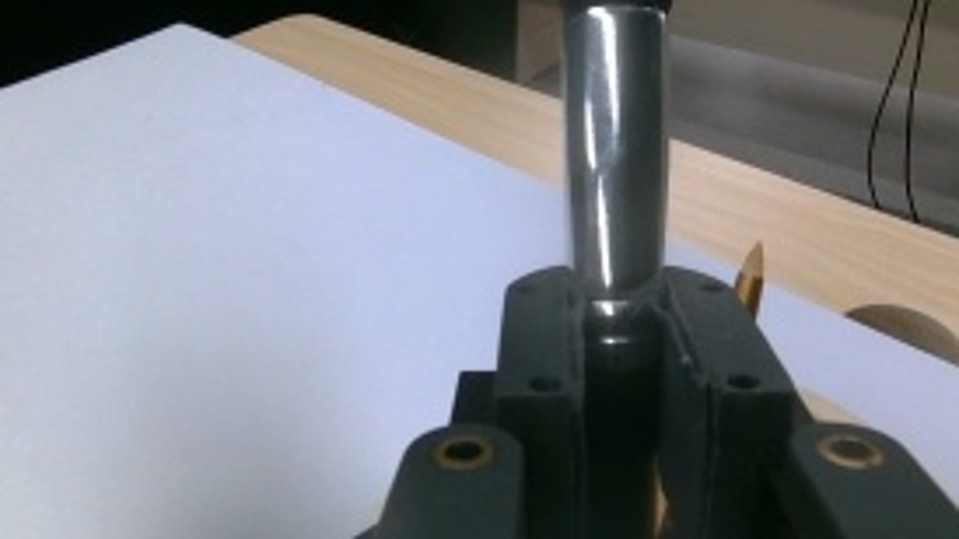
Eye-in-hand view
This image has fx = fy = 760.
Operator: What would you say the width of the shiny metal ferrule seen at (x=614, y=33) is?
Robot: around 1 cm
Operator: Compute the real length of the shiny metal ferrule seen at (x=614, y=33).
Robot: around 3 cm
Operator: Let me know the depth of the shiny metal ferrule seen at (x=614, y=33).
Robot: around 8 cm
